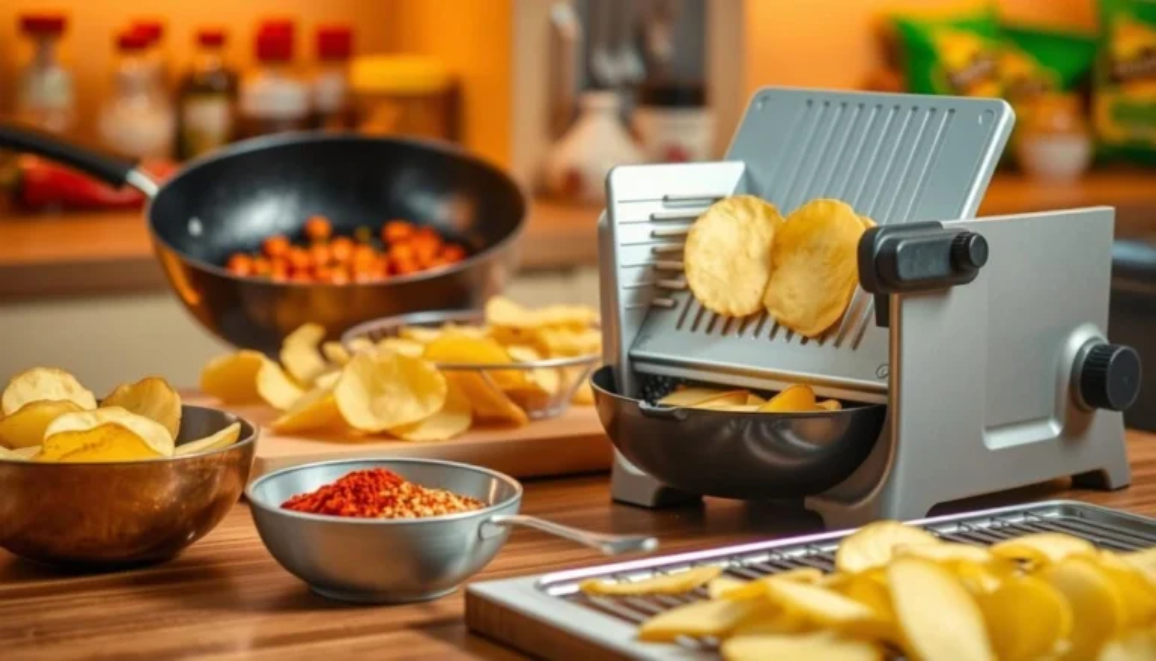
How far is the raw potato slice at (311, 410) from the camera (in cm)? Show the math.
Edge pixels: (270, 426), (339, 411)
Actual size ≈ 4.0 cm
Size in pixels = sqrt((339 - 270)^2 + (426 - 411)^2) = 71 px
Focal length ≈ 2700 px
Depth = focal length * actual size / size in pixels = 2700 * 4.0 / 71 = 152.1 cm
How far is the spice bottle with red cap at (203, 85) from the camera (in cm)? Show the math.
Edge pixels: (208, 26), (206, 151)
Actual size ≈ 13.3 cm
Size in pixels = sqrt((208 - 206)^2 + (151 - 26)^2) = 125 px
Depth = focal length * actual size / size in pixels = 2700 * 13.3 / 125 = 287.3 cm
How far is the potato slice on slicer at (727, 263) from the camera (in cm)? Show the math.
Edge pixels: (733, 194), (733, 318)
Actual size ≈ 6.5 cm
Size in pixels = 318 - 194 = 124 px
Depth = focal length * actual size / size in pixels = 2700 * 6.5 / 124 = 141.5 cm
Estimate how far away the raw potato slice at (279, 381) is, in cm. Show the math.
Edge pixels: (262, 359), (301, 398)
Actual size ≈ 3.3 cm
Size in pixels = sqrt((301 - 262)^2 + (398 - 359)^2) = 55 px
Depth = focal length * actual size / size in pixels = 2700 * 3.3 / 55 = 162.0 cm
